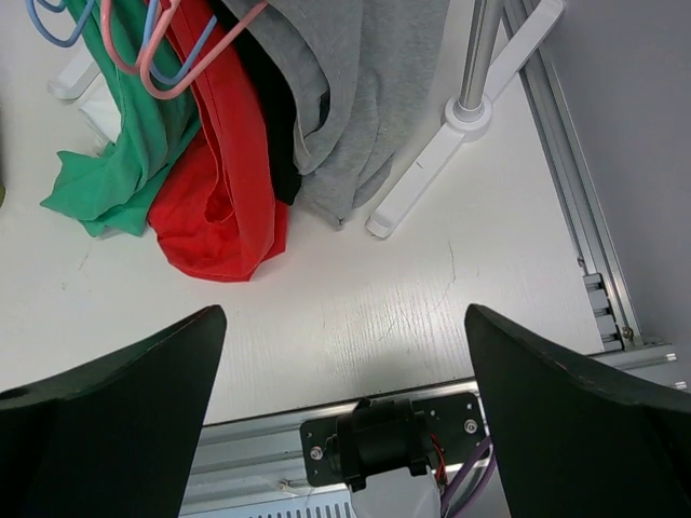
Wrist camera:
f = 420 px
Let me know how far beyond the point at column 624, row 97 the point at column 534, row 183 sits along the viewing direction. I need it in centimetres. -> 7.8 cm
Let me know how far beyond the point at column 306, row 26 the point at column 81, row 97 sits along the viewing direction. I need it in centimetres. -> 32.6 cm
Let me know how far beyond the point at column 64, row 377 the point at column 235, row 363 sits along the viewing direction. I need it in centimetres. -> 42.2 cm
